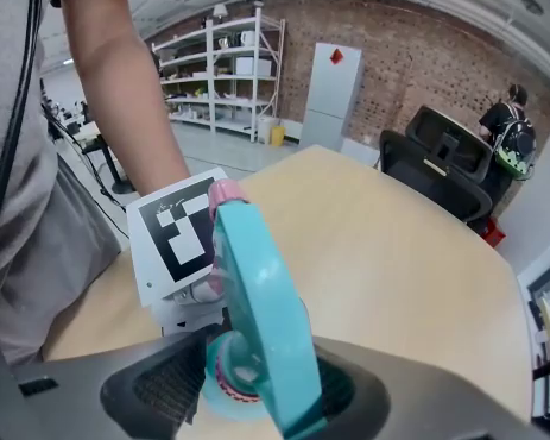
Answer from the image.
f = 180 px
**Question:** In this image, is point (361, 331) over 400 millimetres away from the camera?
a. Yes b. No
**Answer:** b

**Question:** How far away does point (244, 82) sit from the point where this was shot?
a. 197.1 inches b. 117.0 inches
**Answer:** b

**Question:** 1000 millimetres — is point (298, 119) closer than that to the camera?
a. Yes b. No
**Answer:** b

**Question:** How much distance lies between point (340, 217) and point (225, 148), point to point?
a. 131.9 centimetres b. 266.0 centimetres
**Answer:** b

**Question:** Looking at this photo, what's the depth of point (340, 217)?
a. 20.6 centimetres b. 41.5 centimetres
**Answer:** b

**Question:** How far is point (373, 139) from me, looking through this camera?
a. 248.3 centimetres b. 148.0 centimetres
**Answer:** a

